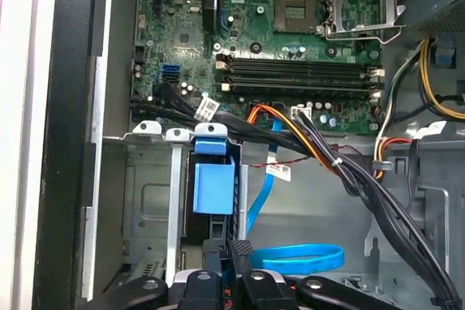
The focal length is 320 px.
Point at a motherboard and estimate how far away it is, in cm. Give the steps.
Pixel: (235, 13)
Opposite edges: (136, 22), (370, 33)
Size in the image = √((370 − 136)² + (33 − 22)²) = 234 px
Real size ≈ 23.1 cm
Distance from the camera = focal length × real size ÷ size in the image = 320 × 23.1 ÷ 234 = 31.6 cm
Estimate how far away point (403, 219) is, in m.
0.222
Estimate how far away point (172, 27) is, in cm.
32.0
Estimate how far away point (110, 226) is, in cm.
26.3
